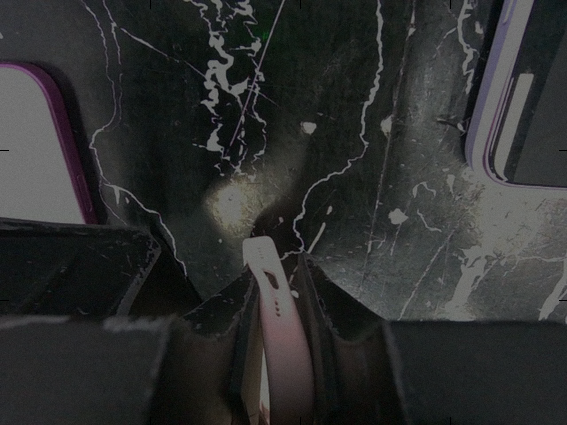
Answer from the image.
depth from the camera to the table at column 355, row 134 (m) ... 0.123
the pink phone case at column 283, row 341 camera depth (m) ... 0.092
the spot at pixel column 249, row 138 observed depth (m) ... 0.129
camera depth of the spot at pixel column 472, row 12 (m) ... 0.101
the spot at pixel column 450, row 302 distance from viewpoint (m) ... 0.150
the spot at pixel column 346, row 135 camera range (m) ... 0.123
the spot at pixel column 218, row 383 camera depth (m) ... 0.061
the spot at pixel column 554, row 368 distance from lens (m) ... 0.031
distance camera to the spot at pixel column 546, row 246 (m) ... 0.132
